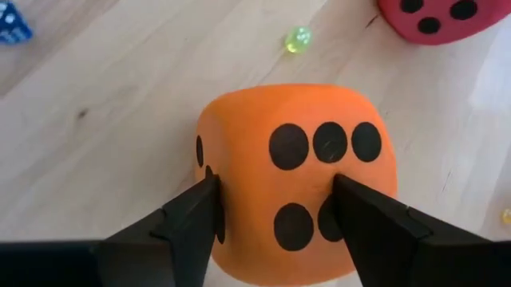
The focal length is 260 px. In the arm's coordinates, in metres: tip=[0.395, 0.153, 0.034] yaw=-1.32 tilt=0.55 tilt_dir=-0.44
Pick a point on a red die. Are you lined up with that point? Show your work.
Red die: at (433, 22)
Spot straight below the gripper: (279, 186)
Gap right in the picture: about 0.152 m
Gap up in the picture: about 0.118 m
Picture right, in the arm's axes = (cos(yaw), sin(yaw)) = (cos(-1.32), sin(-1.32)) = (0.248, -0.969)
Picture up, in the arm's axes = (-sin(yaw), cos(yaw)) = (0.969, 0.248)
Move = gap right * picture right + gap up * picture up = 0.152 * (0.248, -0.969) + 0.118 * (0.969, 0.248) = (0.152, -0.118) m
New position = tip + move = (0.395, 0.153) + (0.152, -0.118) = (0.547, 0.035) m
Length of the move = sqrt(0.152^2 + (-0.118)^2) = 0.192 m
Lined up (within 0.02 m)? 0.192 >= 0.02, so no
